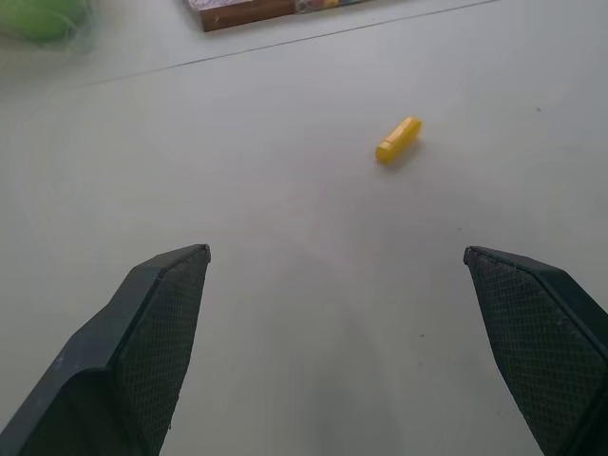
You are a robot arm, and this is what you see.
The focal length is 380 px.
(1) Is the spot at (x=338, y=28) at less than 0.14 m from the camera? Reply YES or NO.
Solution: NO
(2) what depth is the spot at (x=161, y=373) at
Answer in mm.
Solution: 68 mm, roughly.
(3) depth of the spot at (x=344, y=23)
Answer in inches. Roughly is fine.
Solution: 12 in, roughly.
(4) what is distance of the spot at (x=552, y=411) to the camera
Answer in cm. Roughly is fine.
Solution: Looks like 7 cm.
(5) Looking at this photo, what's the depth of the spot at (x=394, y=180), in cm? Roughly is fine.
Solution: It's 19 cm away.
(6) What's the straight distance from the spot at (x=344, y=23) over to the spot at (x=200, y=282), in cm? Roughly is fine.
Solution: 29 cm
